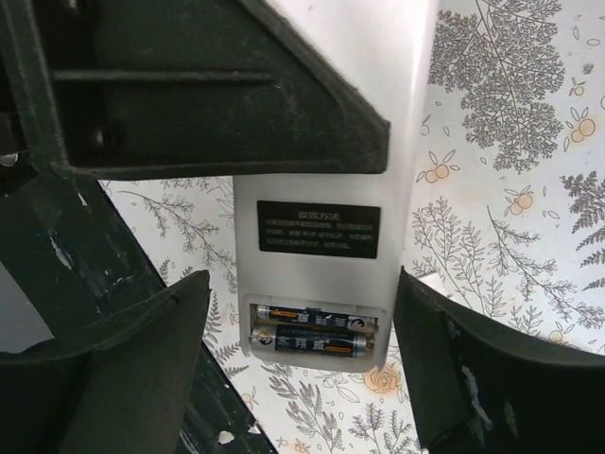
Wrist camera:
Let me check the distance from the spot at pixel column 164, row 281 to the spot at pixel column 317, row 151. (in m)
0.252 m
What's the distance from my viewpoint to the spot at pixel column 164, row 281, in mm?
309 mm
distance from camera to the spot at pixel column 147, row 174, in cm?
9.4 cm
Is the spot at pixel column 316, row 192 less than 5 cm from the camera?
nope
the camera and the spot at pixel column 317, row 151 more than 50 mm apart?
yep
